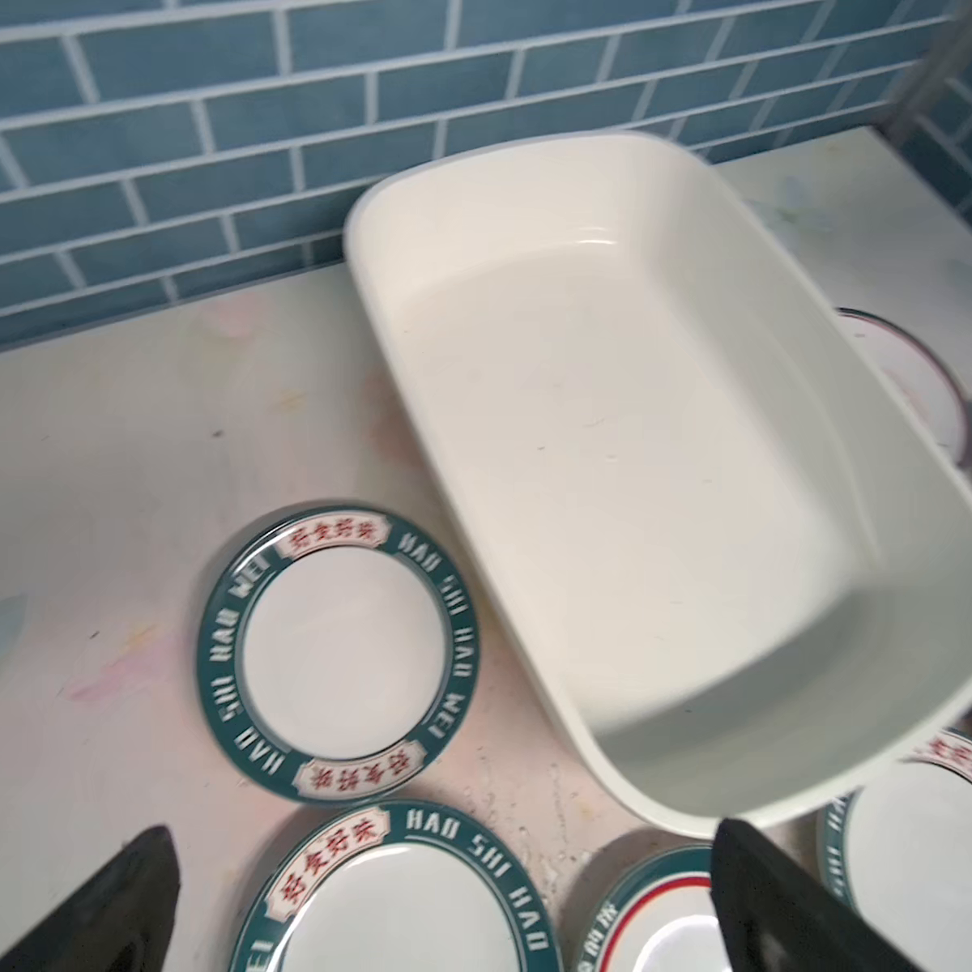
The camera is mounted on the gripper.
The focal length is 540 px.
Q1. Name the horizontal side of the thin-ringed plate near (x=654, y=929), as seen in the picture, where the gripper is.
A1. left

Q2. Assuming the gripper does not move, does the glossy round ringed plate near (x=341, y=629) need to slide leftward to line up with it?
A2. nope

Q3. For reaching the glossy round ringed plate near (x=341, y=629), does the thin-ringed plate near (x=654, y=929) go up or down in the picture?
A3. up

